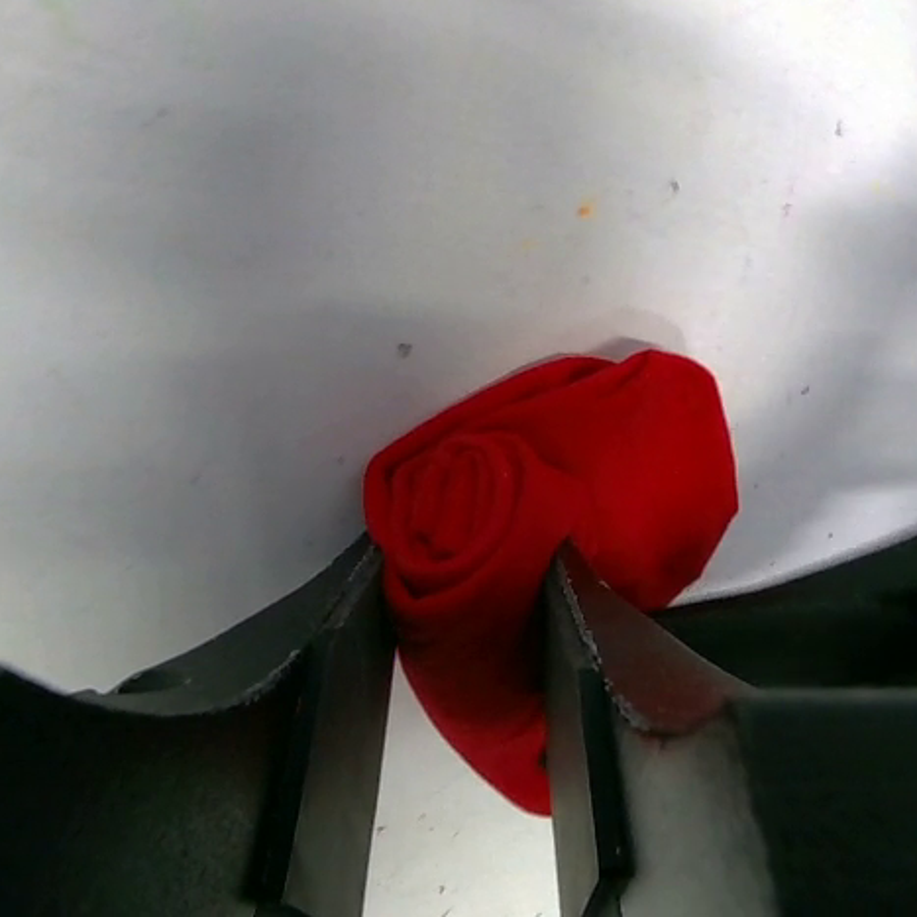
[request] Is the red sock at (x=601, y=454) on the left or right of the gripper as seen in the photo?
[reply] Right.
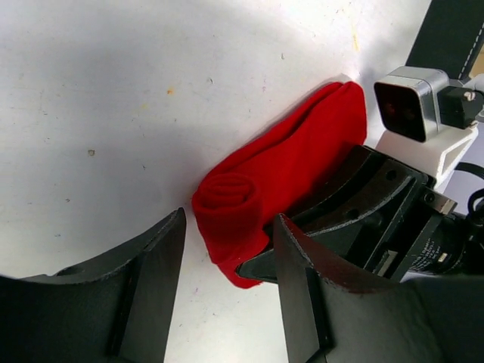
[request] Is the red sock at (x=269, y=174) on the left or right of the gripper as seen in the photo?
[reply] Right.
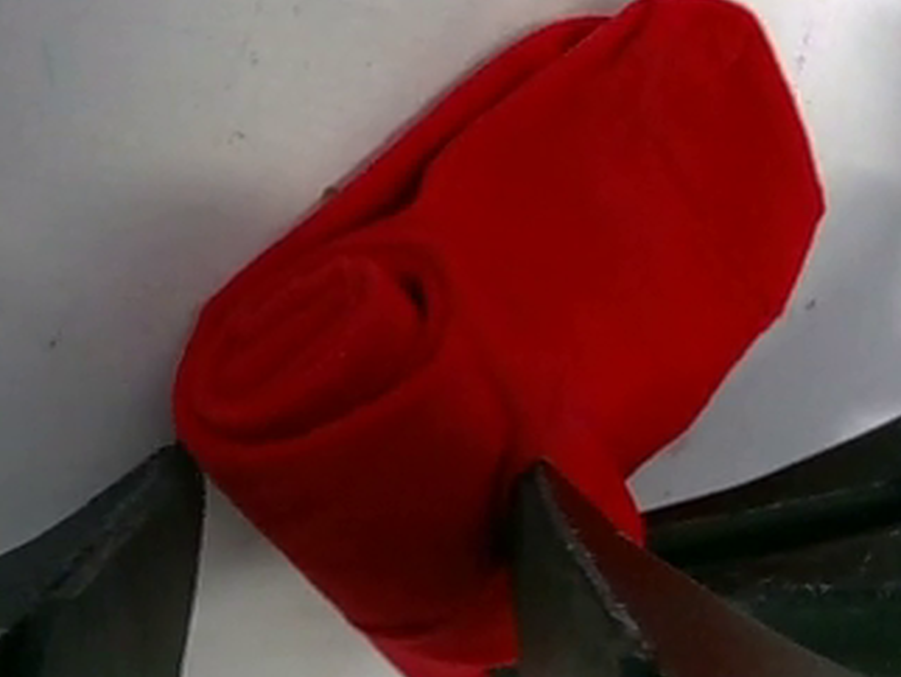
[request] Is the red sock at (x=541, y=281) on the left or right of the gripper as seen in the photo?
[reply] Right.
